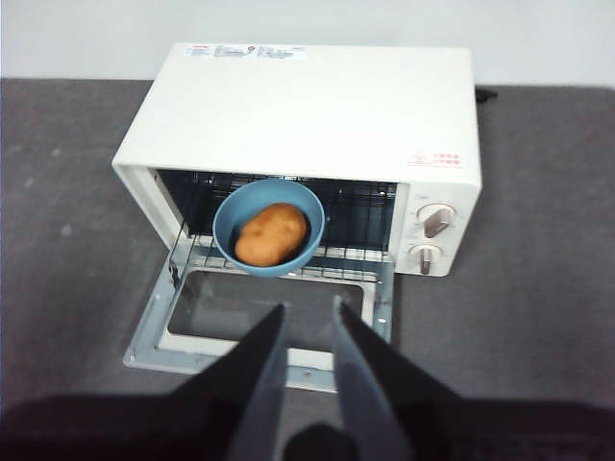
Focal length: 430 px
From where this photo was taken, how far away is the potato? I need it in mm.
The potato sits 453 mm from the camera.
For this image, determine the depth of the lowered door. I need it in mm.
The lowered door is at a depth of 486 mm.
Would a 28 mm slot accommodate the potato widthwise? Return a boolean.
False
